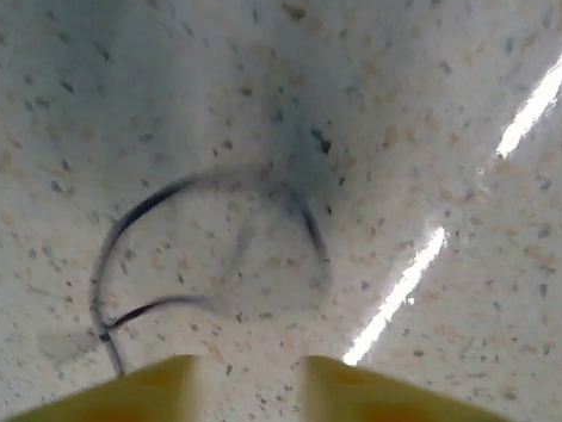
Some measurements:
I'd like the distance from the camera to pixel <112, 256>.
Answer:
120 mm.
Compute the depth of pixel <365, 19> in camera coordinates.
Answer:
87 mm.
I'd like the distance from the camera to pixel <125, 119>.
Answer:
101 mm.
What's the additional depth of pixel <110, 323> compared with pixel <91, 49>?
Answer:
38 mm.
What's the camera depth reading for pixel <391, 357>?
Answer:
127 mm.
